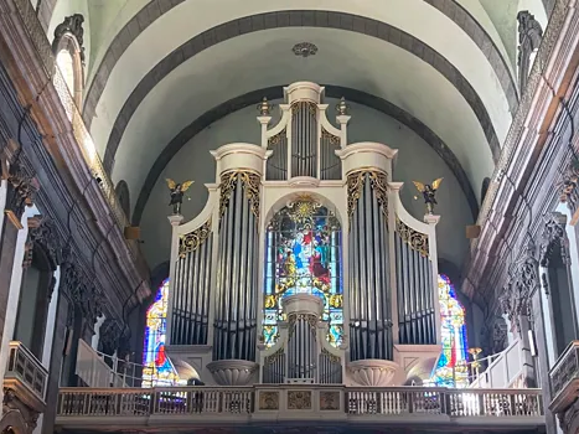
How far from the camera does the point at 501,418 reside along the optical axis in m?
17.1

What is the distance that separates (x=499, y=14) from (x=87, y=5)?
8335 mm

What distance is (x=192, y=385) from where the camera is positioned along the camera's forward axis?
1950 centimetres

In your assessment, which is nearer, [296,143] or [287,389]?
[287,389]

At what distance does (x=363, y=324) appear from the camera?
63.4 feet

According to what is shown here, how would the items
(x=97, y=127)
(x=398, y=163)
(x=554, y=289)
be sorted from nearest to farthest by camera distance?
(x=554, y=289) < (x=97, y=127) < (x=398, y=163)

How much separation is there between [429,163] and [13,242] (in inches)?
503

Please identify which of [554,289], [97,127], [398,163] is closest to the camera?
[554,289]

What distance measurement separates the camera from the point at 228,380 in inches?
736

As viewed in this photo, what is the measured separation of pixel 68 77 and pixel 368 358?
7.94m

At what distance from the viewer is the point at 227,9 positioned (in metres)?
22.4

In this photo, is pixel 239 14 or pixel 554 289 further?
pixel 239 14

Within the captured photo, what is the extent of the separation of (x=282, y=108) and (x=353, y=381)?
705 cm

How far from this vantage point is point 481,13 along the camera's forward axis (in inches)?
789

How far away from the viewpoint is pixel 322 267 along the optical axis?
2200cm

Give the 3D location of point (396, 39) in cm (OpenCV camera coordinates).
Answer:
(250, -417, 2294)

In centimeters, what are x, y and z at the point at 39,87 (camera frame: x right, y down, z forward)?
(-405, -209, 1592)

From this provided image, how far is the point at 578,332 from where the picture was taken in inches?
612

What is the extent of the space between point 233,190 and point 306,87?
3107mm

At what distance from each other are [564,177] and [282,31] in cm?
995

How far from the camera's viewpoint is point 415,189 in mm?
25063

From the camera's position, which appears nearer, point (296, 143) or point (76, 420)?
point (76, 420)

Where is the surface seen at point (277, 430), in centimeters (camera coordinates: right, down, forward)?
(-22, 372, 1707)
